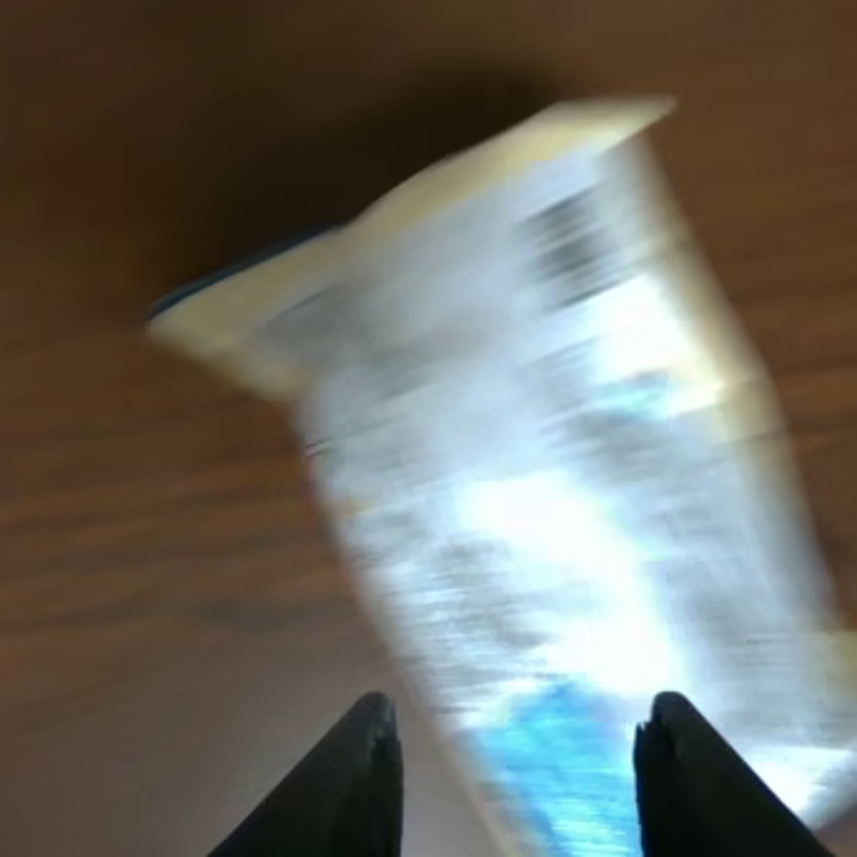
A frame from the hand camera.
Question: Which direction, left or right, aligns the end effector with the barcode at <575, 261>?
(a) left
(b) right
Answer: (b) right

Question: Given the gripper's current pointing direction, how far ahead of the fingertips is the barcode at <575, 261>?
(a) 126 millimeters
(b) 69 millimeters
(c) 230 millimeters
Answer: (a) 126 millimeters

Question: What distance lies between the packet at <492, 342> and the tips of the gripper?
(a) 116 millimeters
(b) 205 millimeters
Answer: (a) 116 millimeters

